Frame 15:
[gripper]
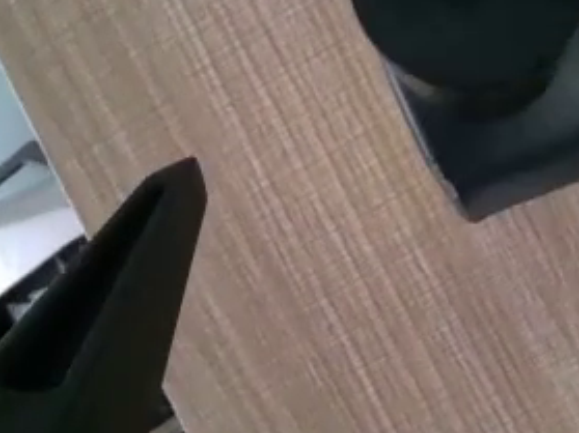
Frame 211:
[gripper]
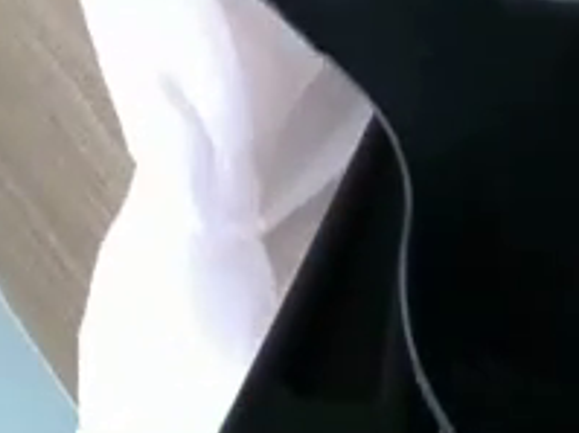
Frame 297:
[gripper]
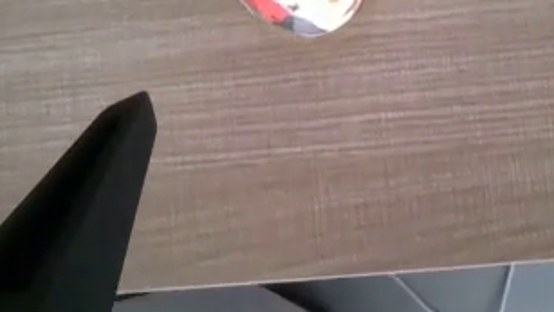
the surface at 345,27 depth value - 30.5 cm
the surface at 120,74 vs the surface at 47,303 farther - the surface at 120,74
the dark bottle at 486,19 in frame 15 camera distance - 8.2 cm
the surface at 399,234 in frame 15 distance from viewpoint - 22.5 cm
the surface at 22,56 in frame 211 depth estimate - 43.1 cm
